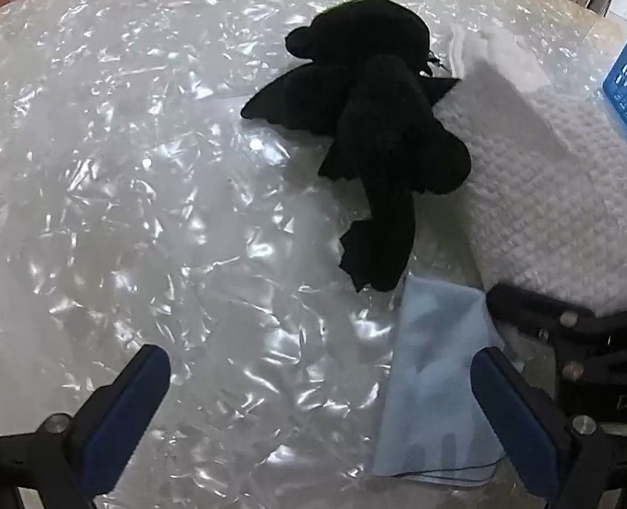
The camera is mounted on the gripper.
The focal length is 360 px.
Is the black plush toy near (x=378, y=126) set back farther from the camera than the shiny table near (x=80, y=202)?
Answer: No
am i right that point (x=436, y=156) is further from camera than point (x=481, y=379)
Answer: Yes
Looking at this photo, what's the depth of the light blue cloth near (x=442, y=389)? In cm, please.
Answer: 13.4 centimetres
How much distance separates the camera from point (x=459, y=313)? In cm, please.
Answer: 14.2 centimetres
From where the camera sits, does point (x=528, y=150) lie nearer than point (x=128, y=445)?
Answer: No
